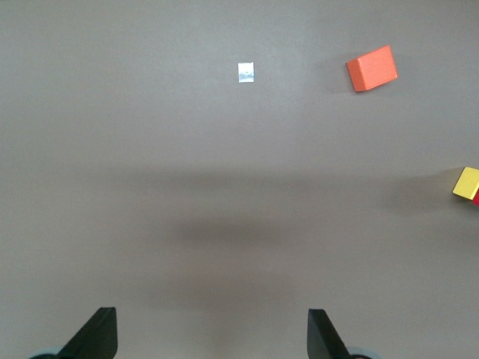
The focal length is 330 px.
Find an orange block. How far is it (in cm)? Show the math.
Location: (373, 69)
Endpoints: (366, 54), (379, 85)
Size in pixels = sqrt((379 - 366)^2 + (85 - 54)^2) = 34 px
Real size: about 4.9 cm
Distance = focal length * real size / size in pixels = 330 * 4.9 / 34 = 47.6 cm
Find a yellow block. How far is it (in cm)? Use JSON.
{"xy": [470, 181], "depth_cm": 53.2}
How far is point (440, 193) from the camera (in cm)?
56.6
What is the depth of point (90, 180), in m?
0.560
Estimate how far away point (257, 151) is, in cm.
54.7
